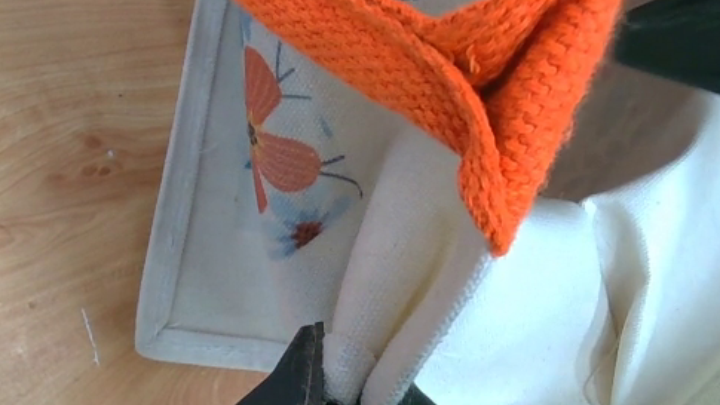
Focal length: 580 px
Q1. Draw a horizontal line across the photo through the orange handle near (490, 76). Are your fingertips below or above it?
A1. below

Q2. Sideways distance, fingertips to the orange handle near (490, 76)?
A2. 1.8 cm to the right

